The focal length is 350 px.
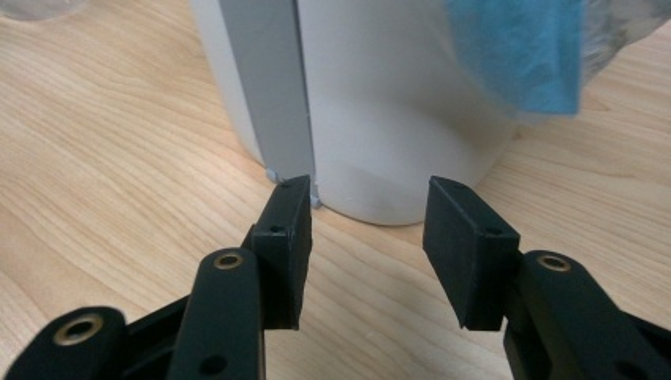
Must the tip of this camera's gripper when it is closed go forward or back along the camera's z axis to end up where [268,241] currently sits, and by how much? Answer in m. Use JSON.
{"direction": "back", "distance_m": 0.040}

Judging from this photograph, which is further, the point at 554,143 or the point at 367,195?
the point at 554,143

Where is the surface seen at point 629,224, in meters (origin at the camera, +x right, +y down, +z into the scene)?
(0.158, 0.019, 0.183)

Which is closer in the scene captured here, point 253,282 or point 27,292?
point 253,282

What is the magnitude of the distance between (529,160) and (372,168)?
0.124m

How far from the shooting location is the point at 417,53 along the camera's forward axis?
10.9cm

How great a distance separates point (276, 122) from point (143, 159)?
0.367ft

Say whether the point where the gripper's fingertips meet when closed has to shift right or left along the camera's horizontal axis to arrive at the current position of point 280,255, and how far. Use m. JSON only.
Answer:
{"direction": "left", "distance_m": 0.020}

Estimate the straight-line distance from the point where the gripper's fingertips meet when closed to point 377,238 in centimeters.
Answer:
7.1

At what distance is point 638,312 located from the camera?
0.154 meters

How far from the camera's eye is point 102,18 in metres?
0.331

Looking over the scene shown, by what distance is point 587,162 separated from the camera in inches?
8.30

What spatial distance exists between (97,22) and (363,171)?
33.3cm

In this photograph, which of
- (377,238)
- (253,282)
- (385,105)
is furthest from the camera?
(377,238)

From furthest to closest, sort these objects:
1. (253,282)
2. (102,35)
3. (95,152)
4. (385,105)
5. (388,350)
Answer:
(102,35), (95,152), (388,350), (385,105), (253,282)

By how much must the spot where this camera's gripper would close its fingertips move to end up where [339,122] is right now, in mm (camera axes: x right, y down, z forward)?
(-7, -33, 22)

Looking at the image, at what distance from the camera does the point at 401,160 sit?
14.2 centimetres

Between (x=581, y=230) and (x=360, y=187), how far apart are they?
124mm

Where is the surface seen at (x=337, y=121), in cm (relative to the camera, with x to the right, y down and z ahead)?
(0.1, -2.7, 13.4)

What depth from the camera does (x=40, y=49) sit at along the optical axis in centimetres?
29.6

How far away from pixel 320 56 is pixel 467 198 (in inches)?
2.69

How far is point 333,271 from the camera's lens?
16.9 centimetres

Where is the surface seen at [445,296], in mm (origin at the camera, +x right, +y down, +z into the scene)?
(52, 50, 160)

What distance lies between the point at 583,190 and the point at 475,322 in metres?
0.167

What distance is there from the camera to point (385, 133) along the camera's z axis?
0.132 m

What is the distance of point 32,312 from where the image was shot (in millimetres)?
157

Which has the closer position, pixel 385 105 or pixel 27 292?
pixel 385 105
